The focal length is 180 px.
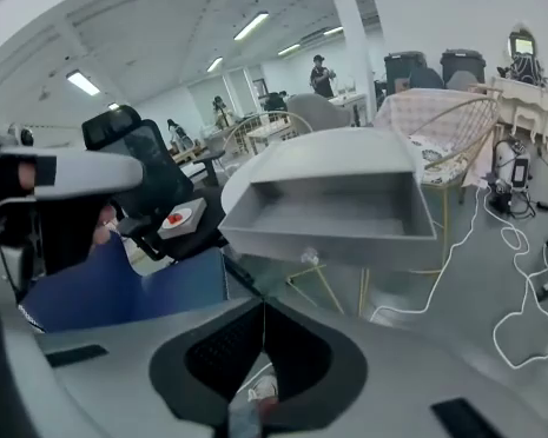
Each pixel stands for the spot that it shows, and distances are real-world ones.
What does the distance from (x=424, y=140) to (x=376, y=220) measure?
2.651 ft

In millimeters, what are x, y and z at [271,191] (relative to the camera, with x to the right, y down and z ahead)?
(-4, -49, 311)

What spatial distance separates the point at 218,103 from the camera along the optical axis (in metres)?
3.587

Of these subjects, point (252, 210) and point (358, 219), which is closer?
point (358, 219)

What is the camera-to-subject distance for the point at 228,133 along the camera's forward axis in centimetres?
372.6

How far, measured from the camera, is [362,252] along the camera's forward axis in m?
0.165

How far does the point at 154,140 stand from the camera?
2.943 ft

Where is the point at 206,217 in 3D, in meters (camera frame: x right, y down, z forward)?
(-0.324, -0.007, 0.824)

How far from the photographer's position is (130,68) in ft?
7.527

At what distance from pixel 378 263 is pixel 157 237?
2.959 ft

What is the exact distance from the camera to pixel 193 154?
5247 mm

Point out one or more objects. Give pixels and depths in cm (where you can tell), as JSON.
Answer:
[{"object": "white box", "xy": [338, 156], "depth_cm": 24.7}, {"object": "wicker chair", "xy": [447, 144]}, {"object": "small knob", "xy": [309, 257], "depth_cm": 19.1}, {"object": "round white table", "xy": [242, 185]}, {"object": "white cable", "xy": [436, 283]}, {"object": "drawer", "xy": [331, 211], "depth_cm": 25.6}]

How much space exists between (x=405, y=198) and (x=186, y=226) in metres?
0.761

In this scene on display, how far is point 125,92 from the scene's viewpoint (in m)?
3.167

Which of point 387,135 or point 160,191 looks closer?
point 387,135

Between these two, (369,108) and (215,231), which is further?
(369,108)

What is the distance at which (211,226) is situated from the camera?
2.510ft

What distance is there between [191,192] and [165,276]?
63.6 cm
